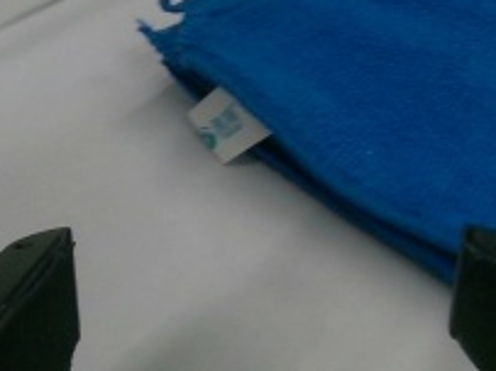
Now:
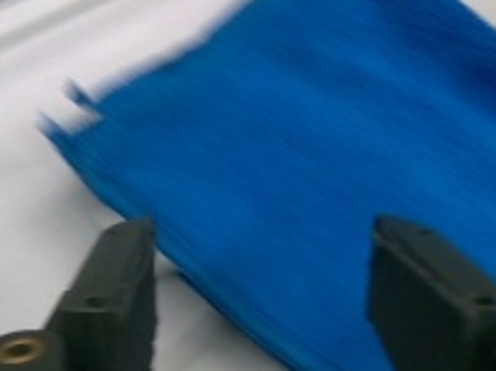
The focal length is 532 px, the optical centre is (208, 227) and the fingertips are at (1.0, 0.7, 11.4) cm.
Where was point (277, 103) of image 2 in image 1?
[350, 12]
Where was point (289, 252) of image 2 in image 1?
[368, 134]
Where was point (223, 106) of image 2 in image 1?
[300, 16]
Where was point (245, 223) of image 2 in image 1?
[325, 107]
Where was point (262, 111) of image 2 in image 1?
[336, 19]
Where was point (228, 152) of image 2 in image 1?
[306, 53]
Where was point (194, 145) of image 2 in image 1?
[274, 47]
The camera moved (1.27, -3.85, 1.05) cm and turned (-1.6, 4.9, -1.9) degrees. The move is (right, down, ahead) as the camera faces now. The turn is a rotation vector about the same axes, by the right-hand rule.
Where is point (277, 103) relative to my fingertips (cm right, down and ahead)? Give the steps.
Same point in image 1: (350, 12)
Lens distortion: small
Corrected for the turn = (350, 12) rotated by (1.6, -4.9, 1.9) degrees = (311, 3)
Shift in y = 3 - 103 = -100 px
Pixels from centre = 3 - 227 = -224 px
Depth = (focal length * move down - pixels from centre * move ahead) / shift = (532 * (-3.85) - (-224) * 1.05) / (-100) = (-2048.2 - (-235.2)) / (-100) = -1813 / (-100) = 18.1 cm
Right of the camera = (x - centre x) * depth / focal length = (277 - 208) * 18.1 / 532 = 2.3 cm
Down from the camera = (y - centre y) * depth / focal length = (103 - 227) * 18.1 / 532 = -4.2 cm
From the fingertips = (right, down, depth) - fingertips = (2.3, -4.2, 18.1) - (1.0, 0.7, 11.4) = (1.3, -4.9, 6.7) cm
Between the fingers? no
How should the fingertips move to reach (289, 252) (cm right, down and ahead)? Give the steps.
Same point in image 1: (368, 134)
Lens distortion: small
Corrected for the turn = (368, 134) rotated by (1.6, -4.9, 1.9) degrees = (323, 125)
Shift in y = 125 - 252 = -127 px
Pixels from centre = 125 - 227 = -102 px
Depth = (focal length * move down - pixels from centre * move ahead) / shift = (532 * (-3.85) - (-102) * 1.05) / (-127) = (-2048.2 - (-107.1)) / (-127) = -1941.1 / (-127) = 15.3 cm
Right of the camera = (x - centre x) * depth / focal length = (289 - 208) * 15.3 / 532 = 2.3 cm
Down from the camera = (y - centre y) * depth / focal length = (252 - 227) * 15.3 / 532 = 0.7 cm
From the fingertips = (right, down, depth) - fingertips = (2.3, 0.7, 15.3) - (1.0, 0.7, 11.4) = (1.3, 0.0, 3.9) cm
Between the fingers? no
